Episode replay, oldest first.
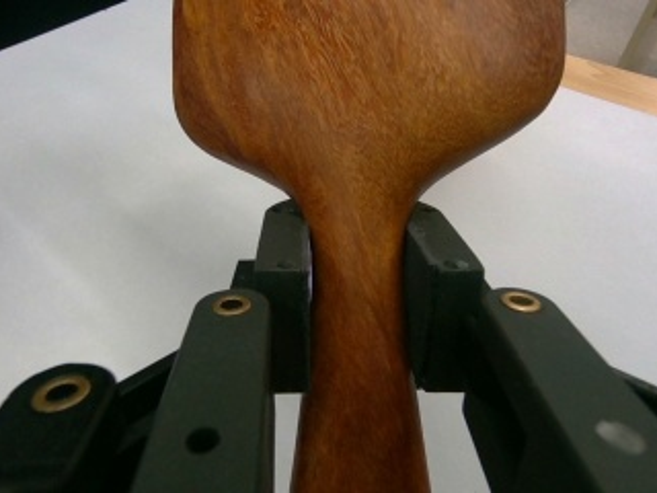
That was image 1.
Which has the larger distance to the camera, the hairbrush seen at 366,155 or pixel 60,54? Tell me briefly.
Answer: It's pixel 60,54.
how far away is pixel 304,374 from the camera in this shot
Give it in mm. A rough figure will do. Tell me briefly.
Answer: The depth is 86 mm.
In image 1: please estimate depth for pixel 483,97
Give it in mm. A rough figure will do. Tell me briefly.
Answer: It's 97 mm away.
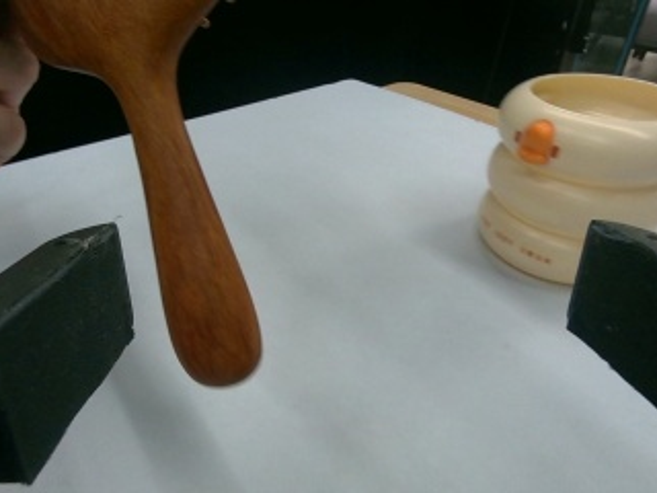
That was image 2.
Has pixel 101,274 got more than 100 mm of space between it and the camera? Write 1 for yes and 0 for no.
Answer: 0
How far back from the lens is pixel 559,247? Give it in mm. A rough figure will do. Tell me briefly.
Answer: It's roughly 249 mm from the lens.
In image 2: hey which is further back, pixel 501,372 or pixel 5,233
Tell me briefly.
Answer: Pixel 5,233 is further away.
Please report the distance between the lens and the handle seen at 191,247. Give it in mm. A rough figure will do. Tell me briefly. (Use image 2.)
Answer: Somewhere near 134 mm.
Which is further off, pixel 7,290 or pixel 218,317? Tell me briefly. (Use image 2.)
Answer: Pixel 218,317, by depth.
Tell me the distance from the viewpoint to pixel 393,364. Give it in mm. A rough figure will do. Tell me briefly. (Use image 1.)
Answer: Roughly 92 mm.
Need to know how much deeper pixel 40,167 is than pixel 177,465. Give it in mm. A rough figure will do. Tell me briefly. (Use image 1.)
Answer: 259 mm farther.
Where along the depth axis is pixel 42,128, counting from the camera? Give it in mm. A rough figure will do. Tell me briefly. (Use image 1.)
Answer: Close to 336 mm.
